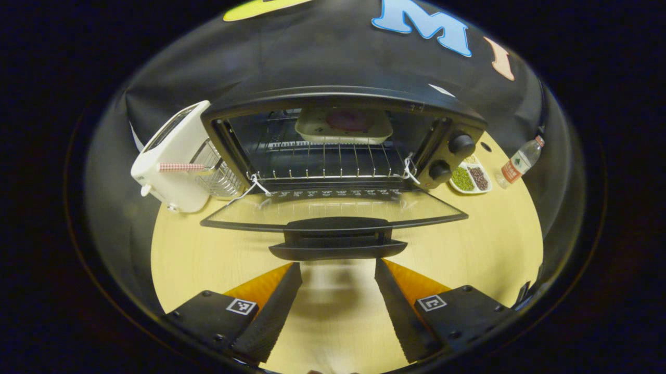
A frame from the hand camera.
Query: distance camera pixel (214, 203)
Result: The depth is 0.275m.
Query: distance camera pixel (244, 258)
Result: The depth is 0.212m.
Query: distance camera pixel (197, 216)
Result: The depth is 0.256m.
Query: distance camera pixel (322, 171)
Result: The depth is 0.267m.
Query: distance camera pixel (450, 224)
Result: The depth is 0.243m.
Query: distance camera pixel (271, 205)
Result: The depth is 0.263m.
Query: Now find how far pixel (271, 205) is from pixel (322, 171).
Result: About 0.108m apart.
